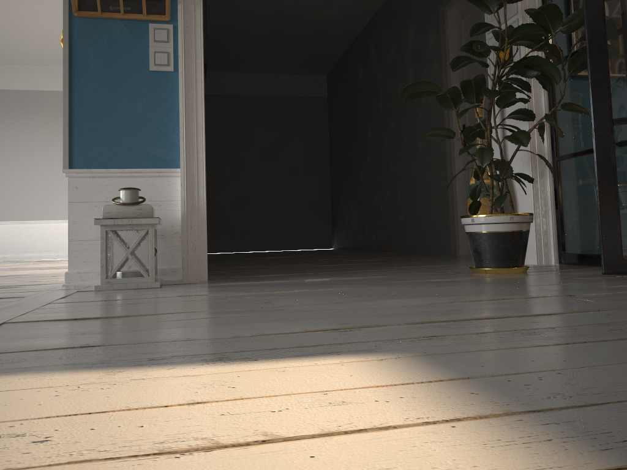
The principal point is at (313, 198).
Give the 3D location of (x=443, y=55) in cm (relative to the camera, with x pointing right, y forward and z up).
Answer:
(120, 501, 131)

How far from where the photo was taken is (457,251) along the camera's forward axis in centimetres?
487

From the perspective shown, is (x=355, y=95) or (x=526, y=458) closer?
(x=526, y=458)

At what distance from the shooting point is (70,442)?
1.90ft

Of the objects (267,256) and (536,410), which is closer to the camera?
(536,410)

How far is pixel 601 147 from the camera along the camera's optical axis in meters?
2.33

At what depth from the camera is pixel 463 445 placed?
0.54 m

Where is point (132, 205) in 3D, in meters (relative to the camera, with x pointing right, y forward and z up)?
(-0.84, 2.53, -0.04)

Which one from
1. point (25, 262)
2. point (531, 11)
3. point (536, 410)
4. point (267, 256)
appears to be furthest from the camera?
point (25, 262)

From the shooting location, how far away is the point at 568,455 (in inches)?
19.9

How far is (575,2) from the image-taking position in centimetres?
312

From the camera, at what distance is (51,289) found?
259 centimetres

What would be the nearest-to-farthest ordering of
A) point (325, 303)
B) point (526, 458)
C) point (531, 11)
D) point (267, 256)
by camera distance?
point (526, 458), point (325, 303), point (531, 11), point (267, 256)

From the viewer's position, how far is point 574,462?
49cm

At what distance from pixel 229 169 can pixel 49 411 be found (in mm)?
8348

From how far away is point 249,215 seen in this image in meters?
8.95

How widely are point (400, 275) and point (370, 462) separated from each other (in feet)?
7.51

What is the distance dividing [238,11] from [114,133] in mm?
4271

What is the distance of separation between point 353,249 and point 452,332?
269 inches

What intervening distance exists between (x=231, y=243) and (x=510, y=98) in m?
6.75

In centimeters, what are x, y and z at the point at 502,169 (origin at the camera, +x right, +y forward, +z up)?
(92, 265, 14)

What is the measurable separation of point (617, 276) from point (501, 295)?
2.93 ft

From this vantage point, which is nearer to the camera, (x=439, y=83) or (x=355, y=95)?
(x=439, y=83)
